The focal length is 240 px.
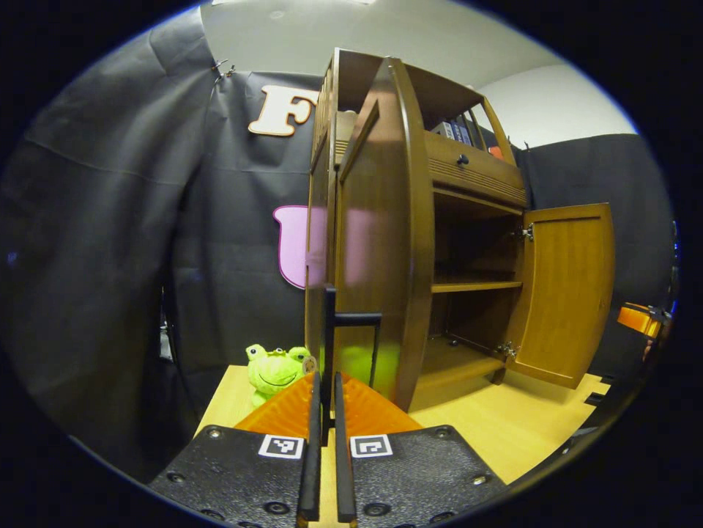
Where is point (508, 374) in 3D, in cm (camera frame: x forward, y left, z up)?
(59.9, -56.7, -42.7)

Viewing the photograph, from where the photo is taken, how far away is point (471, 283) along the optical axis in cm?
47.0

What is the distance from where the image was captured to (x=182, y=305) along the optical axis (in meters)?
0.528

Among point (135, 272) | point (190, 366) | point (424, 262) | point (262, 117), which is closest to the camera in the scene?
point (424, 262)

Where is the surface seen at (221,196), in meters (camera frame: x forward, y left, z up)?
(0.645, 0.414, 0.251)

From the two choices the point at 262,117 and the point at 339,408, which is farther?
the point at 262,117

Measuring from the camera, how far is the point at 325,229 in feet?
1.265

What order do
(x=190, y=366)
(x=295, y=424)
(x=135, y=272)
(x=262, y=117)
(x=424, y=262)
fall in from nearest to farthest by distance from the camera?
(x=295, y=424) → (x=424, y=262) → (x=135, y=272) → (x=190, y=366) → (x=262, y=117)

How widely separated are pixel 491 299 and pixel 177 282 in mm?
947

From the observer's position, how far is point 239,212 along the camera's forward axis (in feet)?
2.220

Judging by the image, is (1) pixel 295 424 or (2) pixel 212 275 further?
(2) pixel 212 275

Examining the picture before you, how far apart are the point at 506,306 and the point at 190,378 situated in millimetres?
1006

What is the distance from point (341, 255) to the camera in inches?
13.89

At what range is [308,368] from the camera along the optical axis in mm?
450

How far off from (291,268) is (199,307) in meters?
0.333

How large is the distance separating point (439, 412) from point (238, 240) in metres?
0.821

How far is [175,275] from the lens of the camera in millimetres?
511

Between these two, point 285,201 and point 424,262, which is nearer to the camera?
point 424,262

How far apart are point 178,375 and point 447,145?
3.310 ft

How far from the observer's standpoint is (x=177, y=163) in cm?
43.6

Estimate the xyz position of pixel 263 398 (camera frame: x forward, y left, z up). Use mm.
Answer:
(420, 188, -345)

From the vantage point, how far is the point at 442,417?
16.94 inches

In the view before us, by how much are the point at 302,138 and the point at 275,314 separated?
2.363 feet
